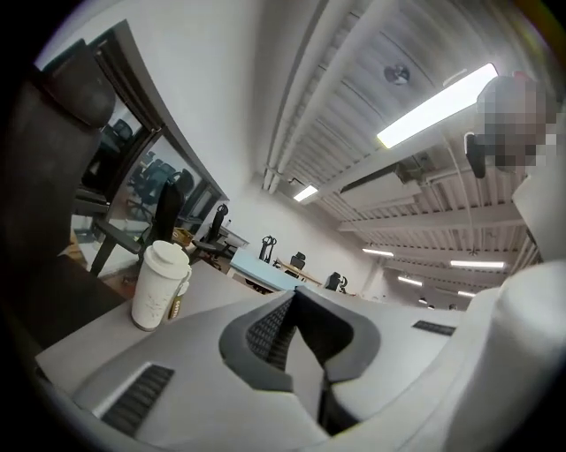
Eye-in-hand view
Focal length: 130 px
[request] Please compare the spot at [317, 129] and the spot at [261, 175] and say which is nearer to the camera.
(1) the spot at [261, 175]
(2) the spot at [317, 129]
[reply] (2) the spot at [317, 129]
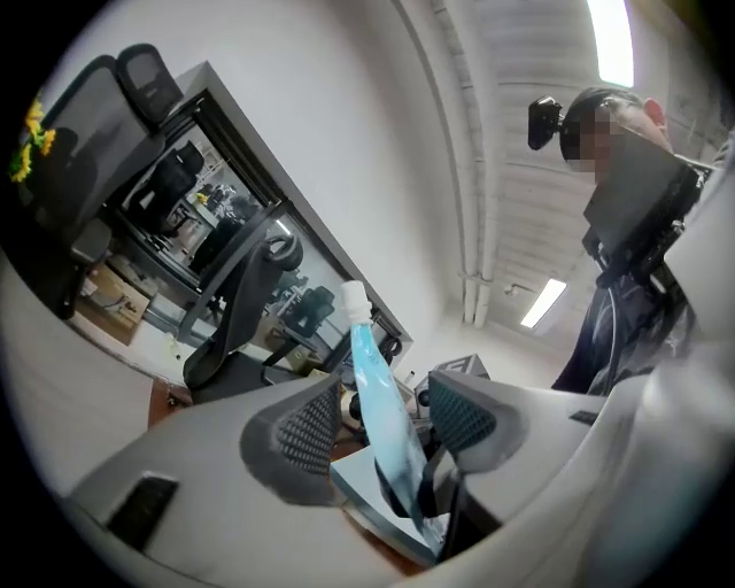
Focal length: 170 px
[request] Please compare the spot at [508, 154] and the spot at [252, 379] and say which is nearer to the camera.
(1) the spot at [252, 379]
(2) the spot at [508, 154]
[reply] (1) the spot at [252, 379]
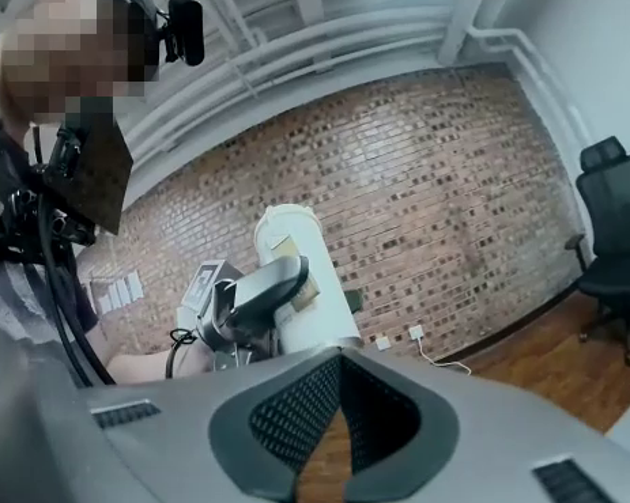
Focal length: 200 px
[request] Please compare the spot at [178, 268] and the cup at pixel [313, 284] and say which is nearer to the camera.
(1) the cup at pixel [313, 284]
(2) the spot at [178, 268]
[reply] (1) the cup at pixel [313, 284]
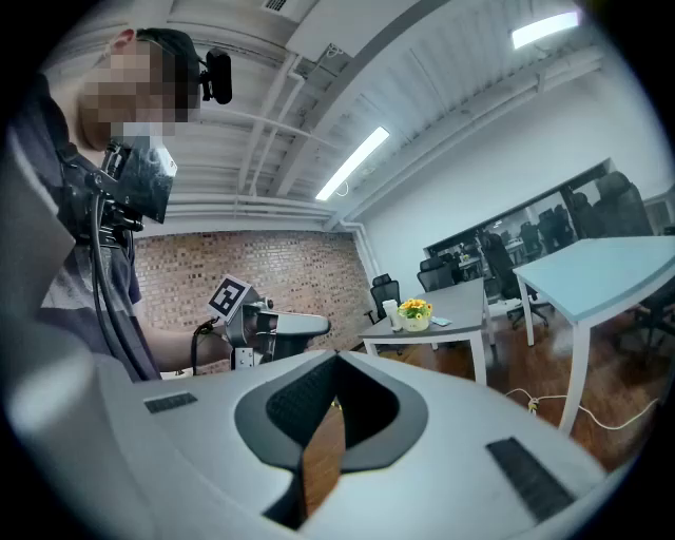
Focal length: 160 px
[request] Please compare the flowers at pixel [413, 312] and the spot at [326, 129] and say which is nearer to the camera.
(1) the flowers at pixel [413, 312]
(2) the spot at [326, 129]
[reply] (1) the flowers at pixel [413, 312]
